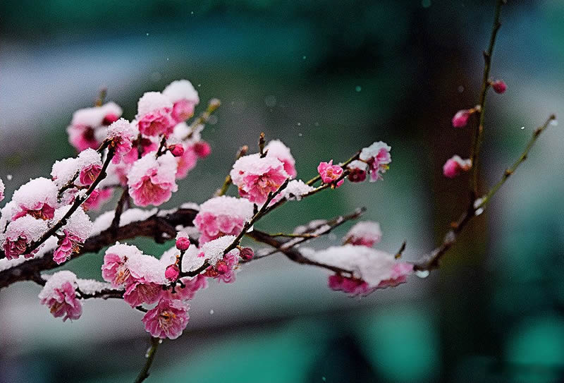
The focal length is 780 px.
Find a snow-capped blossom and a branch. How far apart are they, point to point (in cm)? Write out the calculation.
Snow-capped blossom: pixel (364, 268), depth: about 36.3 cm
Branch: pixel (476, 209), depth: about 37.2 cm
Gap across the image: about 6.1 cm
Depth gap = 37.2 - 36.3 = 0.9 cm
Total distance = sqrt(gap across the image^2 + depth gap^2) = sqrt(6.1^2 + 0.9^2) = 6.2 cm
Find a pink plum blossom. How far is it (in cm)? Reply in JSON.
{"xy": [222, 217], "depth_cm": 31.5}
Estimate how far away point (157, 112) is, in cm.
32.8
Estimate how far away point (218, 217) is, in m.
0.315
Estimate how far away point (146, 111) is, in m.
0.328
